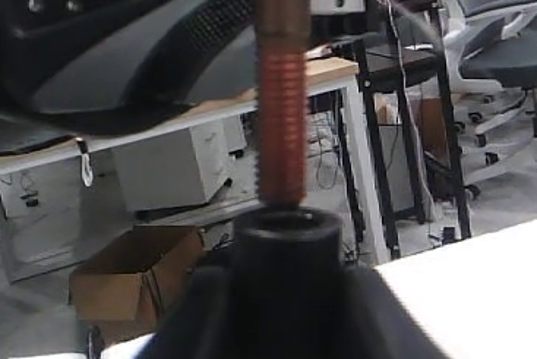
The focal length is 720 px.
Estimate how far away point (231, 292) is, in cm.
11.0
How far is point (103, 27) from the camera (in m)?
0.132
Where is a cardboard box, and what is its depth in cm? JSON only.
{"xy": [132, 282], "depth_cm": 199.7}
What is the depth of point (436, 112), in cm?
264.8
